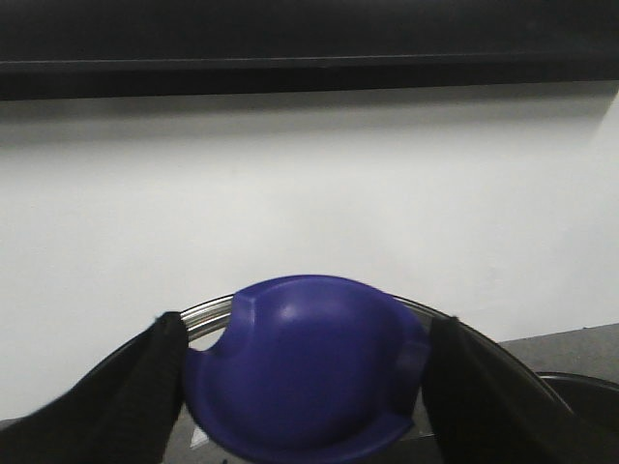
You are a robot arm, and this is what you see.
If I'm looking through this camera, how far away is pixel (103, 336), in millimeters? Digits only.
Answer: 426
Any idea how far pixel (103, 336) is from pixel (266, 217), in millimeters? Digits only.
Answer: 180
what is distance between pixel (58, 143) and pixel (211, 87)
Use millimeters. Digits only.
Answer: 134
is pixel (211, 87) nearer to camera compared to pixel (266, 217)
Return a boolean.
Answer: True
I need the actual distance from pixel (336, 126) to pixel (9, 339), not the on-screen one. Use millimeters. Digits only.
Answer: 328
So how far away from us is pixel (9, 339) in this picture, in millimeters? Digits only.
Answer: 405
